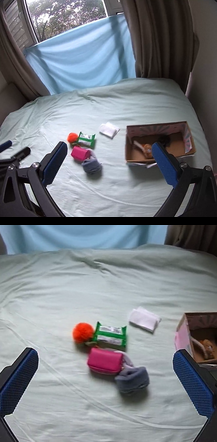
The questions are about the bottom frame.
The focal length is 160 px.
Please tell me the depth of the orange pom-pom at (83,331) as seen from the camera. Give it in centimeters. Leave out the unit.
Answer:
48.6
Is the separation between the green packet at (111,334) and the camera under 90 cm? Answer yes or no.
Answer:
yes
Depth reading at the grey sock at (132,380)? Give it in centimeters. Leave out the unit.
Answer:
39.9
